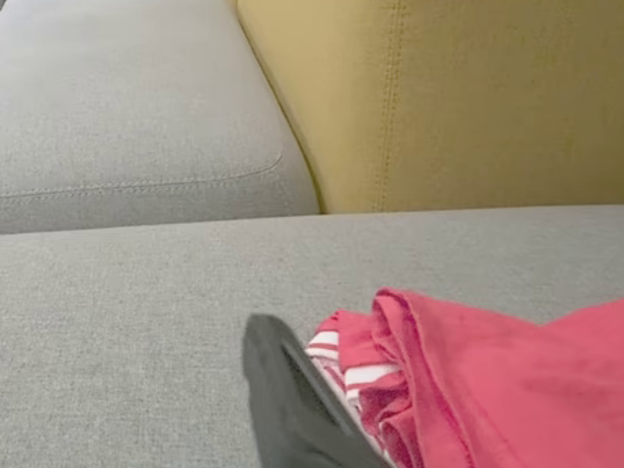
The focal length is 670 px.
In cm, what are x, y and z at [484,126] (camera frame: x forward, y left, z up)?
(60.3, -13.0, 8.3)

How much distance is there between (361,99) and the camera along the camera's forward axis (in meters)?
0.626

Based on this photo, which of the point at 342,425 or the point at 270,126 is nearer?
the point at 342,425

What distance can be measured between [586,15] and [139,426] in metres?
0.461

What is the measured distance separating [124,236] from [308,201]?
276 mm

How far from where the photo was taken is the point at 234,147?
2.260 feet

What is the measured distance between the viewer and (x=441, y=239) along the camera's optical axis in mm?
457

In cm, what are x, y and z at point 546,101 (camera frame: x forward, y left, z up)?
(59.9, -17.2, 10.1)

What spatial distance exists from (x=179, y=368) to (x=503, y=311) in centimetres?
16.9

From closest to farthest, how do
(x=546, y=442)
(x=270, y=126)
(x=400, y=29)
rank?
(x=546, y=442)
(x=400, y=29)
(x=270, y=126)

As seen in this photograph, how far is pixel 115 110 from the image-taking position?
0.722 meters

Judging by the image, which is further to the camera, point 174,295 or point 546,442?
point 174,295

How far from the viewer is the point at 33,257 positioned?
420 millimetres

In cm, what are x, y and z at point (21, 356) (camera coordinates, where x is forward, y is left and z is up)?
(31.2, 14.3, -6.1)

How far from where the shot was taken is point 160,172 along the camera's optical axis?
642 mm

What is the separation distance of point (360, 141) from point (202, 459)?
1.374 feet

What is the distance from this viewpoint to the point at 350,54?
62.9 centimetres

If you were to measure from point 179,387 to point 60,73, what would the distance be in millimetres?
666

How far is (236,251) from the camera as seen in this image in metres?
0.430

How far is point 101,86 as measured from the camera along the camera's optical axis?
0.798 meters

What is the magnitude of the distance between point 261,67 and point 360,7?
19.63 inches

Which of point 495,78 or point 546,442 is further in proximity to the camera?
point 495,78

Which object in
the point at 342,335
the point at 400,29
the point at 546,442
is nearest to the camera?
the point at 546,442
